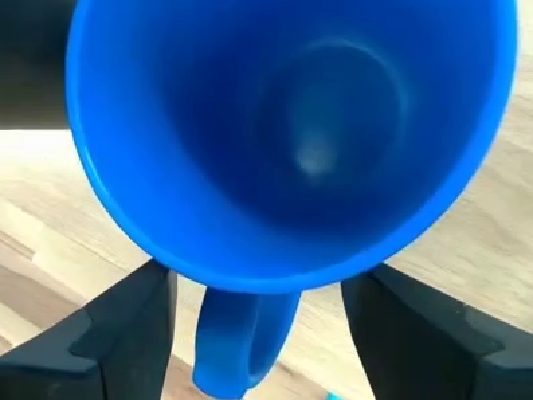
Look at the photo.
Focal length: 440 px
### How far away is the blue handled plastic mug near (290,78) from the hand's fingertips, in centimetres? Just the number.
7.7

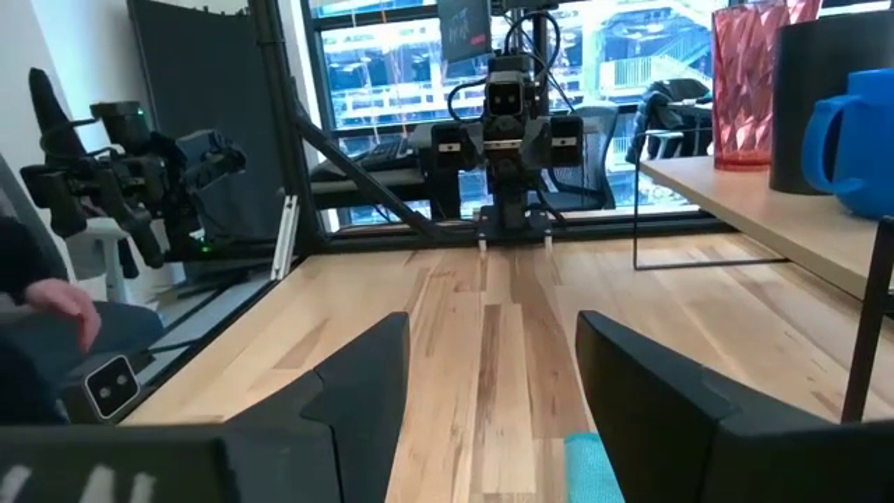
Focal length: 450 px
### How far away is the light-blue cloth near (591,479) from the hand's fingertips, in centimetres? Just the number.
23.2

